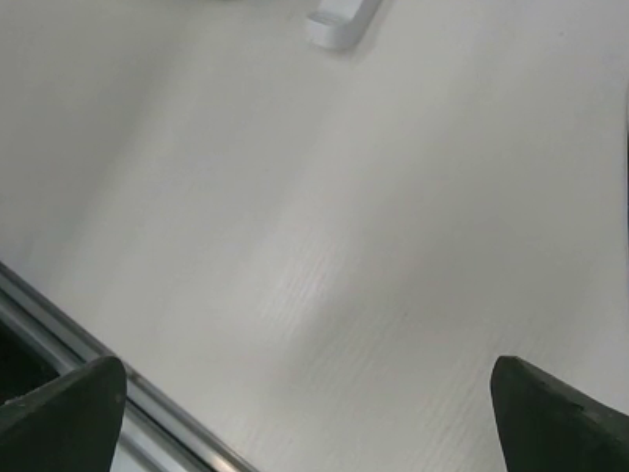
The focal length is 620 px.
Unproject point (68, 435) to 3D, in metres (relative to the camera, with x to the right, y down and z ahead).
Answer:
(-0.046, 0.037, 0.112)

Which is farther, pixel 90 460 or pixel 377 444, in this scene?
pixel 377 444

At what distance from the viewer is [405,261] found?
1.193 feet

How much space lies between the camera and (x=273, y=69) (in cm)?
44.9

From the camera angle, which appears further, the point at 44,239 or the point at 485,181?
the point at 44,239

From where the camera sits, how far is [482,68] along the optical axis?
379 millimetres

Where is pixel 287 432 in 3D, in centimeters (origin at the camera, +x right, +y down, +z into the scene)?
(-1.6, 11.9, 36.4)

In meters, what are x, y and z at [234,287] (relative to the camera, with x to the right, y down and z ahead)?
(-0.053, 0.035, 0.410)

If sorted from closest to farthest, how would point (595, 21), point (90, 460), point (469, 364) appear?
point (90, 460) → point (469, 364) → point (595, 21)

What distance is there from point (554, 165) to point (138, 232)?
291 millimetres

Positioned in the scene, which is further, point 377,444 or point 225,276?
point 225,276

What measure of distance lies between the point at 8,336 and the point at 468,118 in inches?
14.79

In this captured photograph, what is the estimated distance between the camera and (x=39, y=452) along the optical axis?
0.101 metres

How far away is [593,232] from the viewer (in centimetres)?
32.3

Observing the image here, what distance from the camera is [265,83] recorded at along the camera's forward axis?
1.469 feet

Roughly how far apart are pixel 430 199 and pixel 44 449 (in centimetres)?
29.5

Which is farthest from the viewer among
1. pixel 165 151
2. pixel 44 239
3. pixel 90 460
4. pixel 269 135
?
pixel 44 239

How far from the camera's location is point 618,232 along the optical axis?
318mm

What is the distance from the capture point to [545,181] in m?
0.342

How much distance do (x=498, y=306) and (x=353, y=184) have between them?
0.120m

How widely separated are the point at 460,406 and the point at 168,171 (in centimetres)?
27.2

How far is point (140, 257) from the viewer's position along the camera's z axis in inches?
17.80

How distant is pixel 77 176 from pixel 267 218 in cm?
18.8
